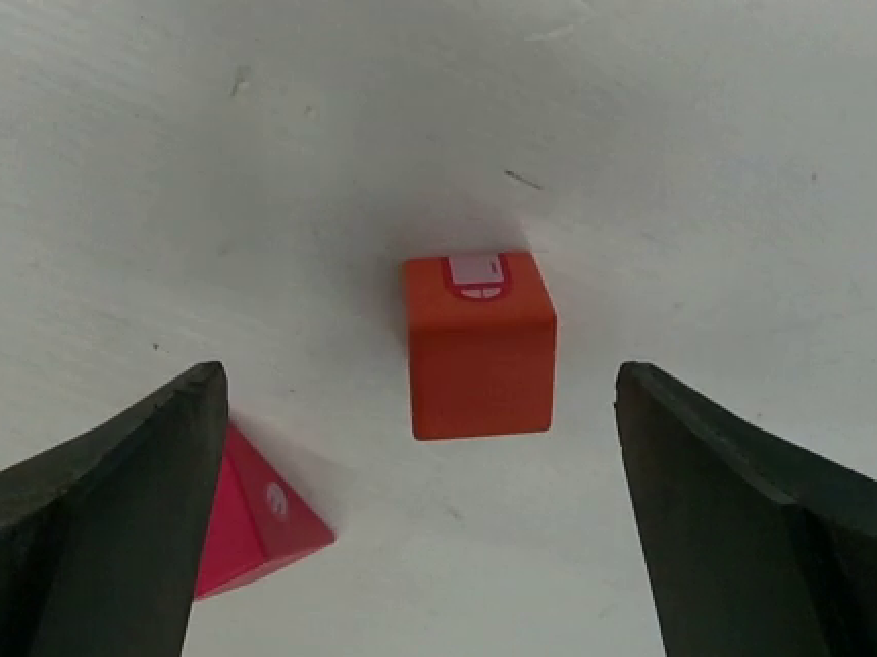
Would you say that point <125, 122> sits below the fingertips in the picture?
no

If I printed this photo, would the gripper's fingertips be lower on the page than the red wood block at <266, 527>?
no

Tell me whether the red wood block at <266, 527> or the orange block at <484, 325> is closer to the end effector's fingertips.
the orange block

